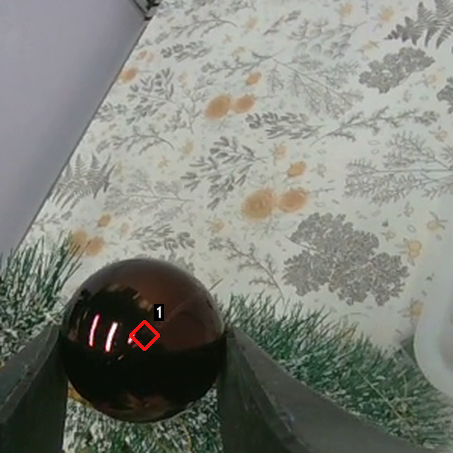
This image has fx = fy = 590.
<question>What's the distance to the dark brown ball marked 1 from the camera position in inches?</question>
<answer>4.7 inches</answer>
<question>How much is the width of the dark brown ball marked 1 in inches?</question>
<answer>1.4 inches</answer>
